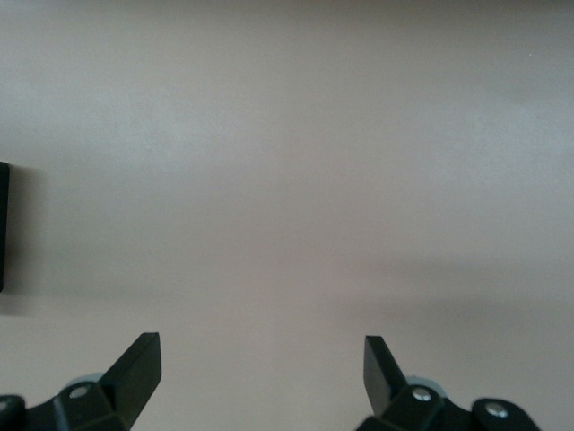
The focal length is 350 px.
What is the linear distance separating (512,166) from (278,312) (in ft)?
1.42

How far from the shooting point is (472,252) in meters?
0.55

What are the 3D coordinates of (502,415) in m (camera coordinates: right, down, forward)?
(0.057, 0.053, 0.092)

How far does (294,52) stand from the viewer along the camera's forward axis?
53.0cm

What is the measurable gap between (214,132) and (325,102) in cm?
17.8

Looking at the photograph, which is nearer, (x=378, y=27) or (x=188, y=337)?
(x=378, y=27)

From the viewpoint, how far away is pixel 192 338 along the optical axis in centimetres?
58.0

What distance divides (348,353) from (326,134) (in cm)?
35.7

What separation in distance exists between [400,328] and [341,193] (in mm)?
240

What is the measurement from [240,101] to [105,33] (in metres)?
0.24

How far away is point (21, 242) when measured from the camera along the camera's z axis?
22.76 inches

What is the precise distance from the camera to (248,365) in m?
0.58

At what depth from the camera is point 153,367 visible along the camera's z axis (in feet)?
0.47

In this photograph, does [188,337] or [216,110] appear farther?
[188,337]

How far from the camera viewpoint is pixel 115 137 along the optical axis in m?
0.56

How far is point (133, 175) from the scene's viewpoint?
1.835 ft

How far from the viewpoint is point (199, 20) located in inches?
20.94

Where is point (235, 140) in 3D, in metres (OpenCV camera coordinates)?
(-0.085, -0.120, 0.546)

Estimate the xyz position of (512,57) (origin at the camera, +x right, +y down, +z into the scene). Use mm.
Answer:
(336, -239, 517)
